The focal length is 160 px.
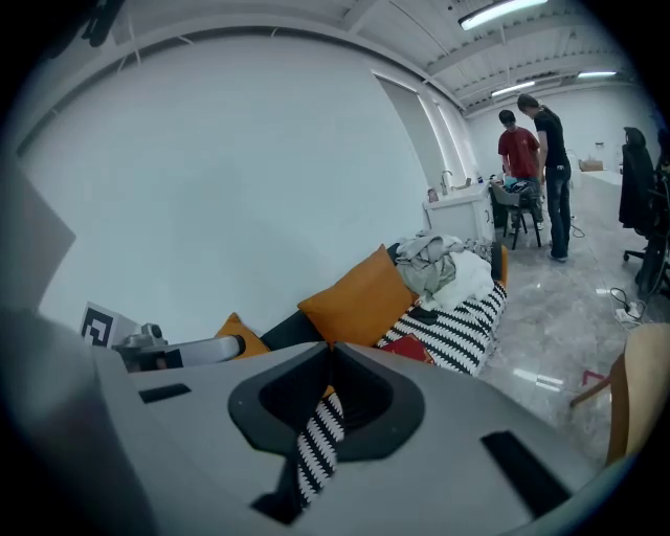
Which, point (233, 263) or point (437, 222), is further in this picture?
point (437, 222)

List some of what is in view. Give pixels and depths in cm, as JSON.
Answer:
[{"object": "book", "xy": [410, 349], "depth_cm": 54.8}]

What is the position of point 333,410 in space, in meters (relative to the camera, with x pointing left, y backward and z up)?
(0.009, -0.473, -0.546)

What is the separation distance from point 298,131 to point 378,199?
0.653m

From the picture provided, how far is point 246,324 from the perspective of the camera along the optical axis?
2.177 ft

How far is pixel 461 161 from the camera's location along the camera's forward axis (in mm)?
2128

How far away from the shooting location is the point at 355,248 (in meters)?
0.939

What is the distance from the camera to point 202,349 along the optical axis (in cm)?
10.8

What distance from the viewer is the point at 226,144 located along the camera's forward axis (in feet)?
1.834

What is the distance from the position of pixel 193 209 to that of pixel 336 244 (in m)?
0.720

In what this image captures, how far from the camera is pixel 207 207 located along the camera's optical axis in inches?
22.00

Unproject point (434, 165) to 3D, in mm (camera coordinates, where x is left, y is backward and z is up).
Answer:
(-1193, -1545, 1198)

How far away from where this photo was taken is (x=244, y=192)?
63.3 cm

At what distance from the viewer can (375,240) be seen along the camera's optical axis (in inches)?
39.81

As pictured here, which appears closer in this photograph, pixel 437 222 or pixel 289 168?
pixel 289 168

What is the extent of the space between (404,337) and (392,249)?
599 millimetres

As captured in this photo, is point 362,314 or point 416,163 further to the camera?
point 416,163

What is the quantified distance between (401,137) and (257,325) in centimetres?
179.7
